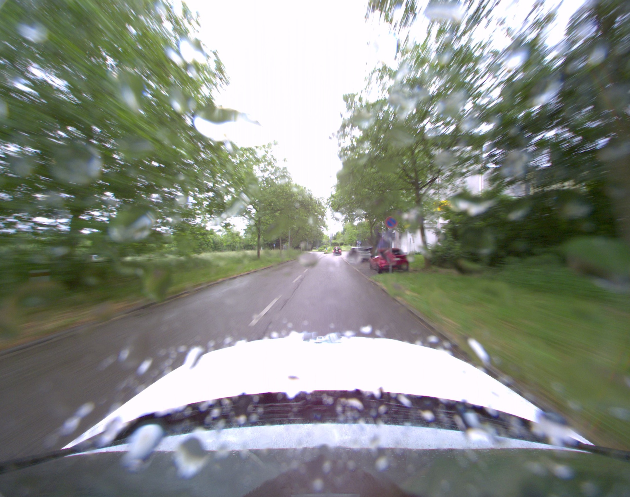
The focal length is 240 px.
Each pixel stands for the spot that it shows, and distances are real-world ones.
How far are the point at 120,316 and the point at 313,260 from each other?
2387cm

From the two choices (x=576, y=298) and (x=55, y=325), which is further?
(x=576, y=298)

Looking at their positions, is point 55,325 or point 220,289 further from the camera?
point 220,289

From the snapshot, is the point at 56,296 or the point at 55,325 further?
the point at 56,296

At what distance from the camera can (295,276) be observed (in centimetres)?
1292

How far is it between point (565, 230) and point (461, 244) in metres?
5.78

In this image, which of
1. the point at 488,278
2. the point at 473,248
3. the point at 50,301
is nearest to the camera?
the point at 50,301

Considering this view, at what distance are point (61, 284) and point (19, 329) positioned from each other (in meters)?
3.49

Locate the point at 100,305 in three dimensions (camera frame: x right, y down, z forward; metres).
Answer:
(-5.56, 1.48, 5.98)

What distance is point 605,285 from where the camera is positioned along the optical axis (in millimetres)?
4929

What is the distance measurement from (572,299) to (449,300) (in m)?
2.39

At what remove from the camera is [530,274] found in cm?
710

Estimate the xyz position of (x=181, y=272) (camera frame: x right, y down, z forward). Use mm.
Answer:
(-7460, 1337, 12748)

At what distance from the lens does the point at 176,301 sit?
7.13 meters

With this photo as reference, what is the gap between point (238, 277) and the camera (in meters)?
12.9

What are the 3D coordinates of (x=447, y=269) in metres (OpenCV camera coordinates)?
(7.58, 1.31, 13.90)

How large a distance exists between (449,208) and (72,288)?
1921 centimetres

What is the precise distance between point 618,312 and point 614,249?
5.33 m

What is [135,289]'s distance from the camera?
293 inches

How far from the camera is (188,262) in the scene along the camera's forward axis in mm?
15081

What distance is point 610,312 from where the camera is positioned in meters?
4.31

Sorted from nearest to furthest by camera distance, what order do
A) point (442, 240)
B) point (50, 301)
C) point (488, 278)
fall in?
1. point (50, 301)
2. point (488, 278)
3. point (442, 240)

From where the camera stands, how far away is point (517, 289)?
6.85m
